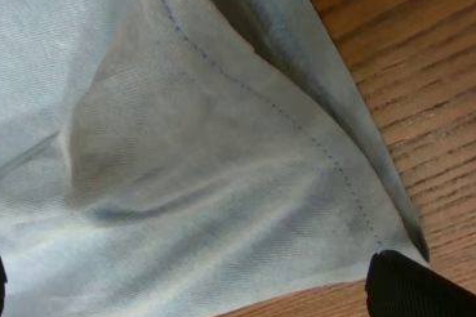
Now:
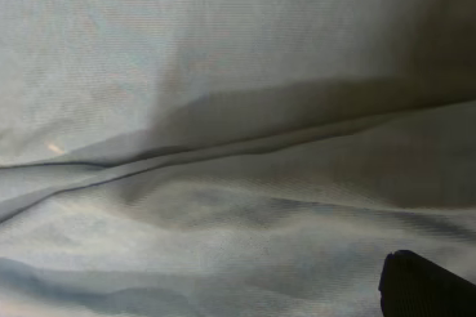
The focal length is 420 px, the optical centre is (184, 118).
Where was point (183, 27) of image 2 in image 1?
out of view
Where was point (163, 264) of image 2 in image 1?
out of view
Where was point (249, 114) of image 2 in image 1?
out of view
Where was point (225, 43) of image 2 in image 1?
out of view
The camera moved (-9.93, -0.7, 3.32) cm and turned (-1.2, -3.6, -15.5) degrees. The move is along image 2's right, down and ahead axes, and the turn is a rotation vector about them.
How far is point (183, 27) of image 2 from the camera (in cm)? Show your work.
In image 1: out of view, so can't triangulate
Depth by eye ≈ 14.2 cm
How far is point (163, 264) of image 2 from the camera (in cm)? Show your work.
In image 1: out of view, so can't triangulate
Depth by eye ≈ 19.0 cm
